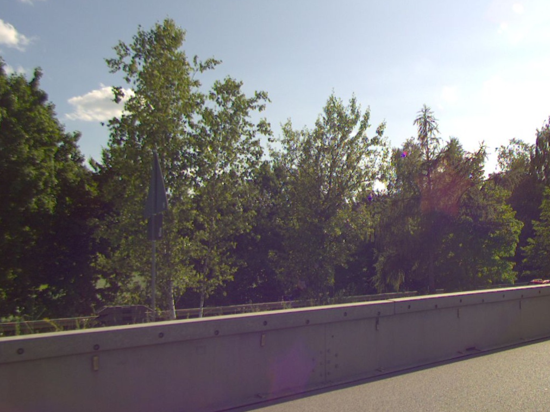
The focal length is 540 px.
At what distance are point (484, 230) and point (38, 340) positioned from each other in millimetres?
14515

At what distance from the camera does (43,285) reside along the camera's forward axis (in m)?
28.7

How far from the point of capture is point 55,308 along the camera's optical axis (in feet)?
95.8

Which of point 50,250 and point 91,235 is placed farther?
point 50,250

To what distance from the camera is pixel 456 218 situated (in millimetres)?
17281

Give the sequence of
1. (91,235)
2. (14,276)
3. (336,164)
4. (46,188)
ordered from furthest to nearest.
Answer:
(14,276)
(46,188)
(336,164)
(91,235)

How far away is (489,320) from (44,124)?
2388 cm

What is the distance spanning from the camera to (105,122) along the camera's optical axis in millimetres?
12471

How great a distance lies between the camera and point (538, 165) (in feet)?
179

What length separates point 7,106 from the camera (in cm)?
2561

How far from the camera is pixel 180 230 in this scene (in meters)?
13.6

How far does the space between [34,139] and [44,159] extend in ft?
5.80

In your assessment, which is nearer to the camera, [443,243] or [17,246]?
[443,243]

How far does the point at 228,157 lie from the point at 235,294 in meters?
19.2

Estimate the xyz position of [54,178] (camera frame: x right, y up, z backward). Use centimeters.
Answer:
(-985, 114, -2556)

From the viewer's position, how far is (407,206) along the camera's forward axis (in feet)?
58.4

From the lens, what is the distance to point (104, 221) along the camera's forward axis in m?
13.0

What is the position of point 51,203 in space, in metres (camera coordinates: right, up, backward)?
(-10.32, 0.05, -26.48)

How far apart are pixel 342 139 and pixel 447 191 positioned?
4614mm

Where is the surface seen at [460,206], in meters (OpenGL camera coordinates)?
(5.92, -0.01, -16.70)

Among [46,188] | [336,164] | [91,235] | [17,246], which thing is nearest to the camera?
[91,235]

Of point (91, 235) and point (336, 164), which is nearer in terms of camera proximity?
point (91, 235)

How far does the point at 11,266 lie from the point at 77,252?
9.75 feet
